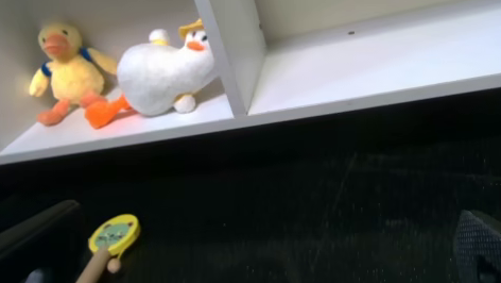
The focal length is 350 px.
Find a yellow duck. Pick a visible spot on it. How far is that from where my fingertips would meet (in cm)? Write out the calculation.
Where the fingertips would meet: at (251, 211), depth ≈ 9.9 cm
Yellow duck: at (72, 70), depth ≈ 45.0 cm
Forward = object depth − fingertip depth = 45.0 − 9.9 = 35.1 cm
Right of the fingertips ≈ -23.2 cm
Down from the fingertips ≈ -7.4 cm
Distance = √(forward² + right² + down²) = √(35.1² + (-23.2)² + (-7.4)²) = 42.7 cm
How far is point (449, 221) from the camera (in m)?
0.267
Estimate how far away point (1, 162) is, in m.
0.407
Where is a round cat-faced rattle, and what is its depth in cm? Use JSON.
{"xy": [117, 234], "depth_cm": 33.9}
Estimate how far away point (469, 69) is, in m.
0.284
